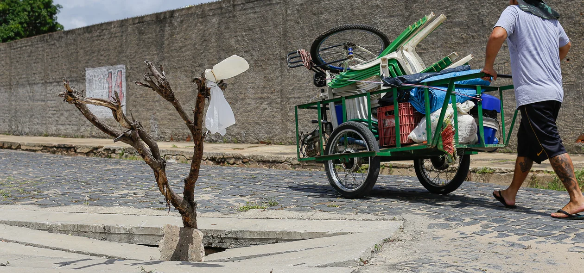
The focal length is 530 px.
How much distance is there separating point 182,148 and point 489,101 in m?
7.49

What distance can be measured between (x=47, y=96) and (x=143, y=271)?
49.5 ft

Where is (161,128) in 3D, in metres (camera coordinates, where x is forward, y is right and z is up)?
(13.75, -3.39, 0.20)

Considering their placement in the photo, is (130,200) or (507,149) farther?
(507,149)

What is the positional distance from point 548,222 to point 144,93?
11.7 metres

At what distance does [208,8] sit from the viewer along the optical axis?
12.7m

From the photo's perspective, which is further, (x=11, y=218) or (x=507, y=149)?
(x=507, y=149)

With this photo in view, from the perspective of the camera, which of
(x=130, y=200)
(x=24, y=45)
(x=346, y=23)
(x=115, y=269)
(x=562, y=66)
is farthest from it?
(x=24, y=45)

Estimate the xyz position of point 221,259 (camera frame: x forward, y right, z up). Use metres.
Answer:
(3.80, -0.51, -0.88)

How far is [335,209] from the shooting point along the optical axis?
16.2 ft

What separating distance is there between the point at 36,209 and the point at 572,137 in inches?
304

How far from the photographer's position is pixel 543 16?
4348mm

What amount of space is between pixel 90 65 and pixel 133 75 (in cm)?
184

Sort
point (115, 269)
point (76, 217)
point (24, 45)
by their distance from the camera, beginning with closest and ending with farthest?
1. point (115, 269)
2. point (76, 217)
3. point (24, 45)

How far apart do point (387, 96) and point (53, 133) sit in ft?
45.1

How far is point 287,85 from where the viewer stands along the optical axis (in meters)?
11.4

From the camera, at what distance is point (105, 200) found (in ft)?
18.9

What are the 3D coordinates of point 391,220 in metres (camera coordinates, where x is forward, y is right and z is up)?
(4.34, 0.82, -0.69)

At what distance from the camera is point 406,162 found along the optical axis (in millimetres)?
8086

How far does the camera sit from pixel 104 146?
39.2ft

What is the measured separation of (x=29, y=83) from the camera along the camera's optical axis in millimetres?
16891

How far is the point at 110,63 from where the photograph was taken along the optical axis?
14.9m

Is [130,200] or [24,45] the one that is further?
[24,45]
